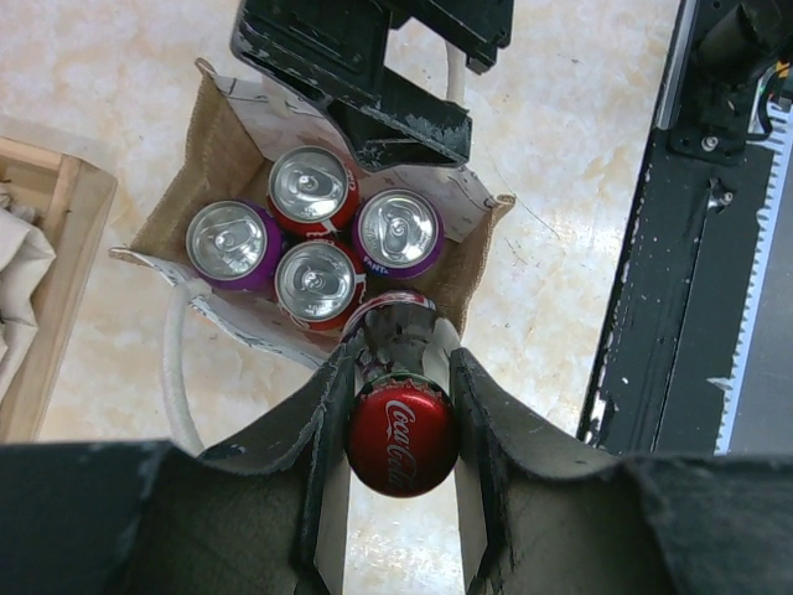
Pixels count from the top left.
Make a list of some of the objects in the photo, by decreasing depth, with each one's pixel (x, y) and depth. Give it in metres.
1. beige cloth: [26, 213]; 0.408 m
2. wooden tray: [71, 197]; 0.387 m
3. cardboard box: [237, 130]; 0.353 m
4. beige cloth: [26, 254]; 0.349 m
5. red soda can: [314, 193]; 0.326 m
6. purple soda can: [398, 234]; 0.326 m
7. purple soda can: [231, 244]; 0.323 m
8. red soda can: [319, 284]; 0.323 m

